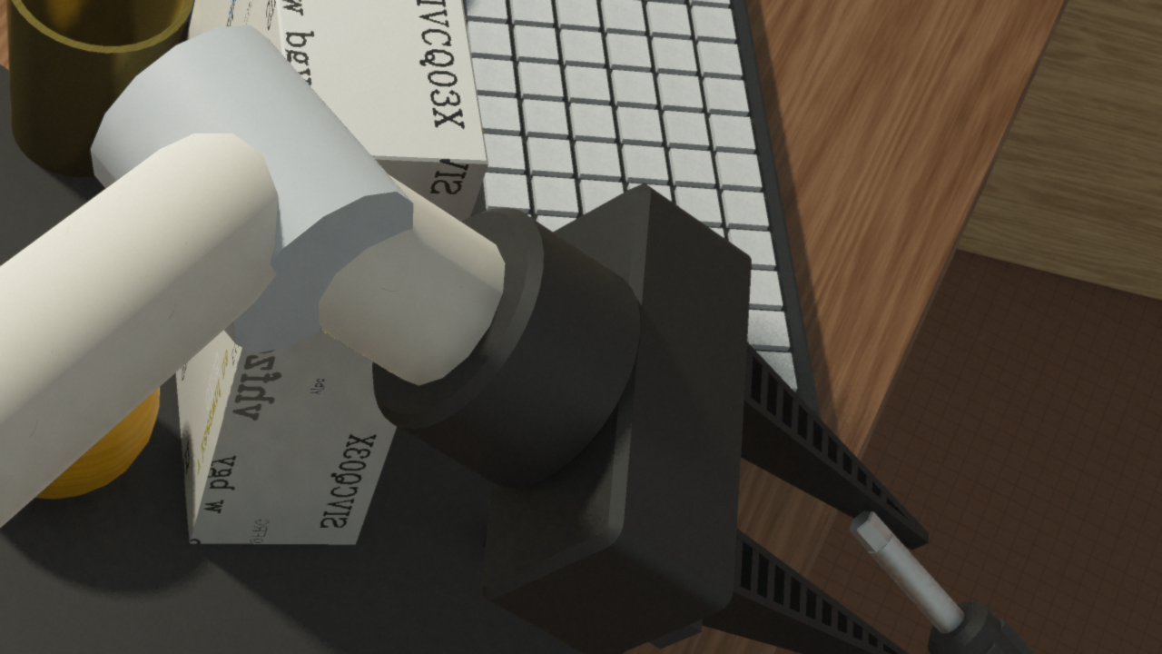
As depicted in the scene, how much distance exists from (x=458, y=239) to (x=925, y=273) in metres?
0.419

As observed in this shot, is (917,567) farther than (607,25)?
No

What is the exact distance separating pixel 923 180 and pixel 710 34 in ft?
0.343

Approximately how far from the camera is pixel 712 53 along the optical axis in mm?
1202

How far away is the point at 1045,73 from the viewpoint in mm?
2114

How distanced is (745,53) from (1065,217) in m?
1.063

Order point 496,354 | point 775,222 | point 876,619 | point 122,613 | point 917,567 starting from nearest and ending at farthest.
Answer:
point 496,354, point 917,567, point 122,613, point 775,222, point 876,619

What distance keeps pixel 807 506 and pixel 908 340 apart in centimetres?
9.5

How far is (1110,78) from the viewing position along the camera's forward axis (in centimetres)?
211.2

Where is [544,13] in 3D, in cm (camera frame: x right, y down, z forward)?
(-1.5, -12.5, 119.2)

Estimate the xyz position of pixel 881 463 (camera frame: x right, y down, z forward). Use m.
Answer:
(0.215, 0.097, 2.138)

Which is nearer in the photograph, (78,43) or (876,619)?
(78,43)

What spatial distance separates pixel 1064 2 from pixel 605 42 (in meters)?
0.226

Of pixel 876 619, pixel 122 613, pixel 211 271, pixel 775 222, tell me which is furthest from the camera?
pixel 876 619

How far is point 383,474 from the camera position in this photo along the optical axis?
1.064 meters

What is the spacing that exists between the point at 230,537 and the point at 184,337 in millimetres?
330

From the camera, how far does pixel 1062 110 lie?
2142 millimetres

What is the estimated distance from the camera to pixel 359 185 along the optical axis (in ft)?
2.481

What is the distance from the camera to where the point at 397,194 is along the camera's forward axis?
0.767 m

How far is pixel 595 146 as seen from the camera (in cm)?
115.7

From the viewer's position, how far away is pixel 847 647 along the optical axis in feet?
2.911

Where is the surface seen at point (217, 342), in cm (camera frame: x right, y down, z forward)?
(-11.9, 0.5, 98.2)

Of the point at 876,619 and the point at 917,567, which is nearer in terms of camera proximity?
the point at 917,567
